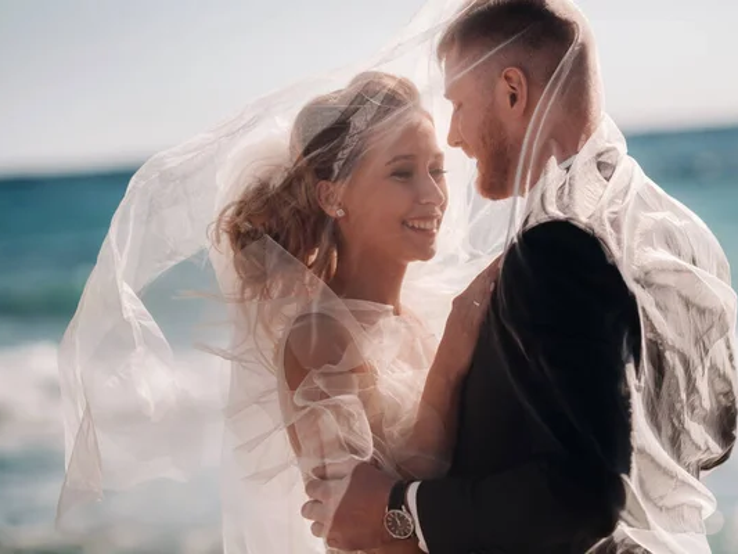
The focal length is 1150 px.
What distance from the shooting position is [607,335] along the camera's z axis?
74.4 inches

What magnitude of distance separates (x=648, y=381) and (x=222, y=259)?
921 mm

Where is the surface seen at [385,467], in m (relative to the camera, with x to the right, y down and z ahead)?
(0.03, 0.36, 2.19)

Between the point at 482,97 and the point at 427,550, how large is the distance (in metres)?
0.85

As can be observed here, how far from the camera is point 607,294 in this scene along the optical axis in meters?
1.91

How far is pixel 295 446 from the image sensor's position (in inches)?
89.6

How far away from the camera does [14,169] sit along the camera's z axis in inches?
771

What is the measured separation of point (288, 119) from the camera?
2388 mm

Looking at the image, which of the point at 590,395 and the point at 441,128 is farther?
the point at 441,128

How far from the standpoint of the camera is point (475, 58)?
2190 mm

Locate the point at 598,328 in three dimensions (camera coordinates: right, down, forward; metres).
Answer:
(0.38, 0.09, 1.89)

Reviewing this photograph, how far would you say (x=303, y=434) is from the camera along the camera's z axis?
2.24 metres

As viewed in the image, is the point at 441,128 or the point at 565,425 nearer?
the point at 565,425

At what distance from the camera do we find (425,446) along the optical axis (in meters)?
2.15

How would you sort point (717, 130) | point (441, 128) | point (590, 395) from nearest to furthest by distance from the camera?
1. point (590, 395)
2. point (441, 128)
3. point (717, 130)

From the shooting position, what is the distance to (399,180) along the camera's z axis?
232 cm

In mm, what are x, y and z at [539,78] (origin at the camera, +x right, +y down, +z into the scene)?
(317, -369, 2130)

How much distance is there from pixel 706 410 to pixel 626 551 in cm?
32

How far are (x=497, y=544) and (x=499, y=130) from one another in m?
0.76

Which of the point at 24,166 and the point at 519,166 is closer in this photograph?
the point at 519,166

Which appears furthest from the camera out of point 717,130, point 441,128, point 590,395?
point 717,130

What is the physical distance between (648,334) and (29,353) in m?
10.0

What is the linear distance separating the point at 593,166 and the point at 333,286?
618 mm
